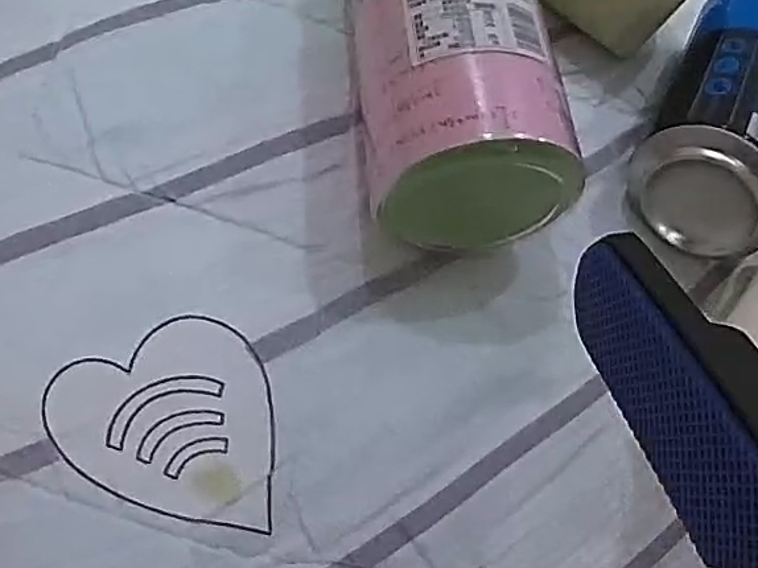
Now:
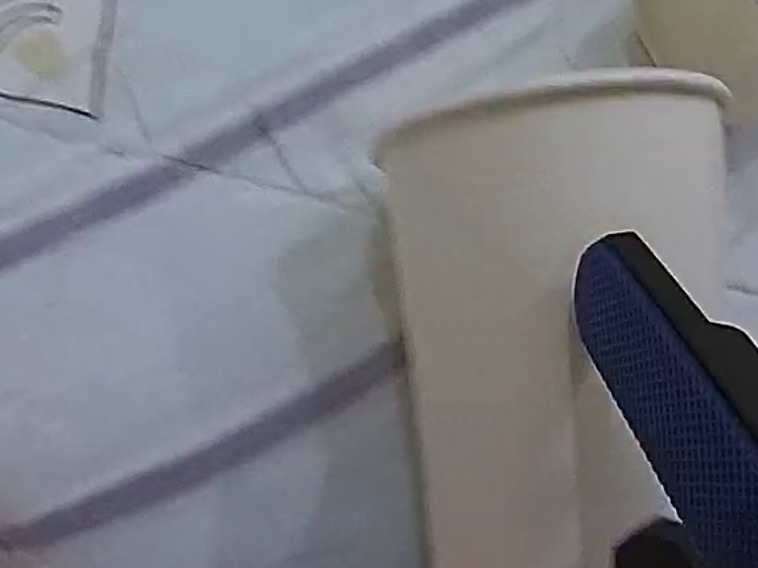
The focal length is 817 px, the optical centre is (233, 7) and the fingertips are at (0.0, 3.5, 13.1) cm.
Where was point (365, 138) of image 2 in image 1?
[483, 530]
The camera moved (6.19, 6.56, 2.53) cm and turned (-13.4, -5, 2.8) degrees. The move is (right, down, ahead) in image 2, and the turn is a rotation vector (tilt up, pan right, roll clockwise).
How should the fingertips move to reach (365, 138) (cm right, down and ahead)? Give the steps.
In image 1: (483, 530)
Lens distortion: too large to triangulate
Depth by eye ≈ 17.8 cm
Right of the camera = (x − centre x) × depth / focal length = (365 − 233) × 17.8 / 817 = 2.9 cm
Down from the camera = (y − centre y) × depth / focal length = (138 − 7) × 17.8 / 817 = 2.9 cm
Offset = (right, down, depth) − fingertips = (2.9, 2.9, 17.8) − (0.0, 3.5, 13.1) = (2.9, -0.6, 4.7) cm
Between the fingers? no
